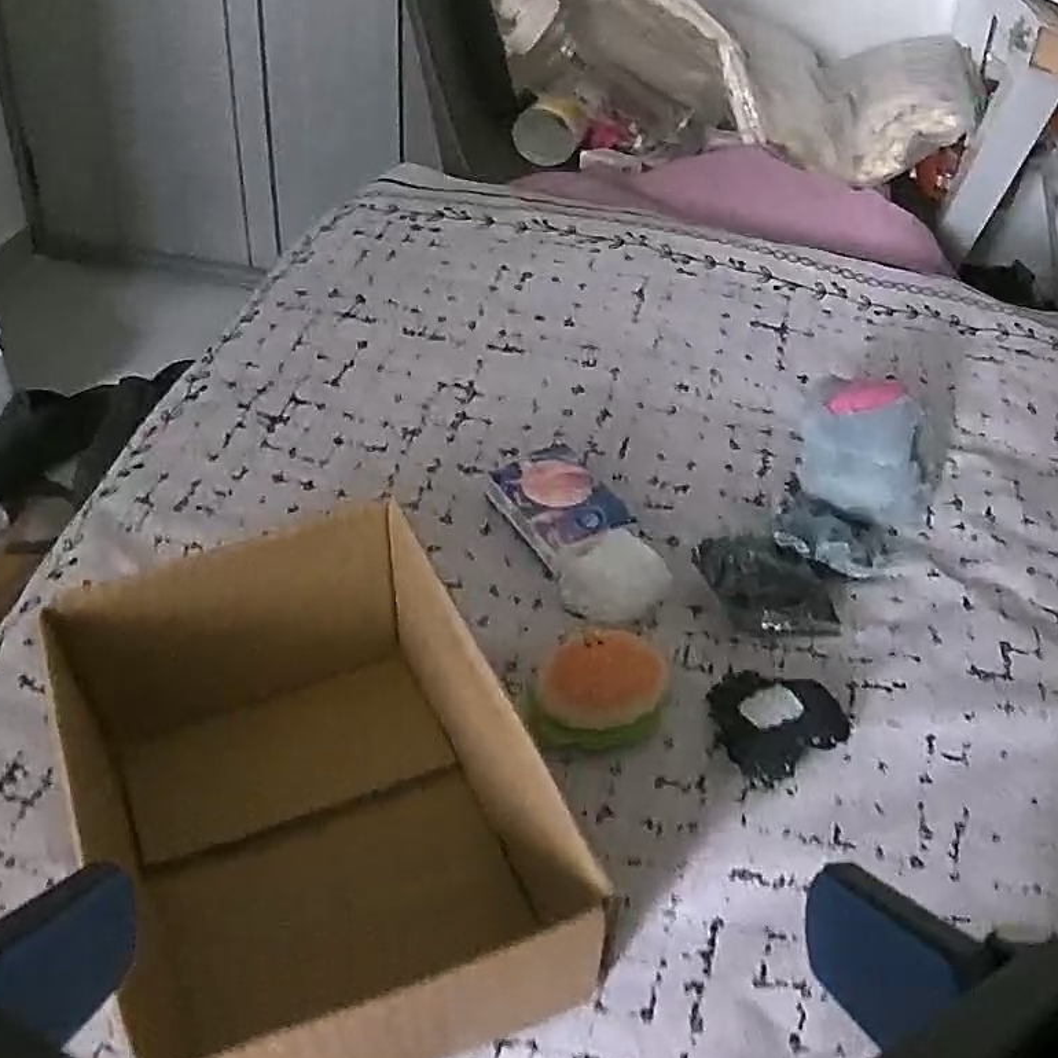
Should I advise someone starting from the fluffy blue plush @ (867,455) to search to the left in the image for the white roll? Yes
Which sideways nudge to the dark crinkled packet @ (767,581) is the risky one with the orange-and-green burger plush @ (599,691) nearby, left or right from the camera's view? Left
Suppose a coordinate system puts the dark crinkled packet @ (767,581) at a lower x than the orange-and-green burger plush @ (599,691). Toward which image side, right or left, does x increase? Left
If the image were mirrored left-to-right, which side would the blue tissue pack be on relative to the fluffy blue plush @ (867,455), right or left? Right
